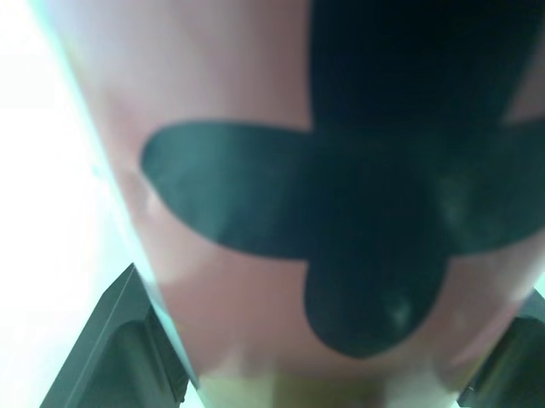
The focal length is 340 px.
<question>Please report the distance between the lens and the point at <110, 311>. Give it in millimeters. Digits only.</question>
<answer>66</answer>
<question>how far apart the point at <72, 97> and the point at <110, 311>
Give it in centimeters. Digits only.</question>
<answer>4.3</answer>
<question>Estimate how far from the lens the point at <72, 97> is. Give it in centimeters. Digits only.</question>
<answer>6.5</answer>
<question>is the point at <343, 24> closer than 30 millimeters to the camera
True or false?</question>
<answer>false</answer>
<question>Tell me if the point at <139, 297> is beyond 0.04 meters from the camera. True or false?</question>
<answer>true</answer>
